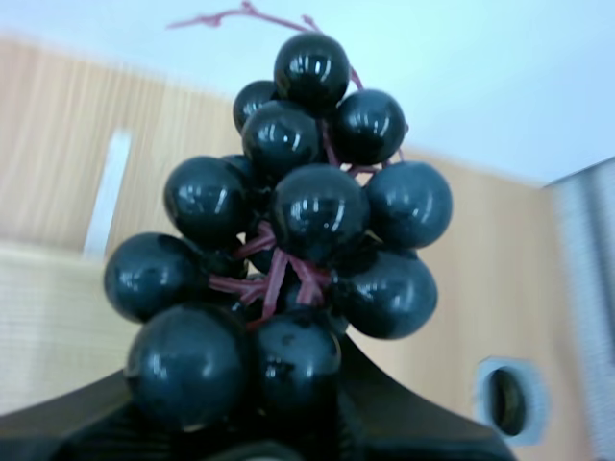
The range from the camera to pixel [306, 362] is 0.074 metres.
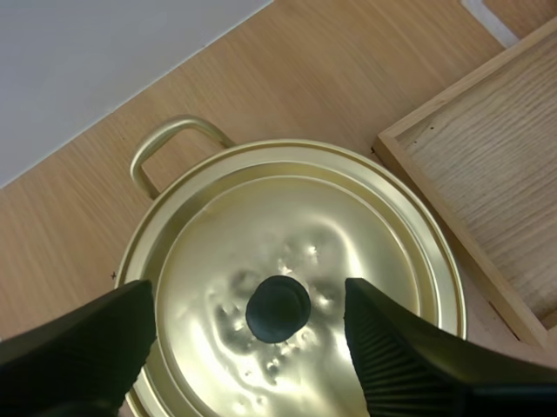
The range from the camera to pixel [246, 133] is 0.263 metres.
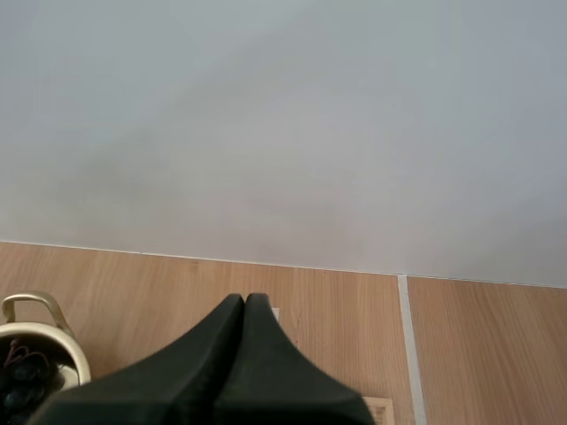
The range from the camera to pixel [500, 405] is 0.369 metres.
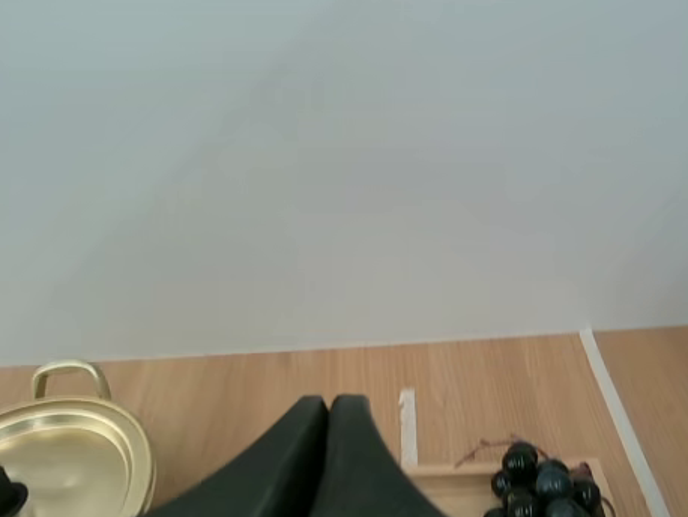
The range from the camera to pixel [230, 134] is 0.431 metres.
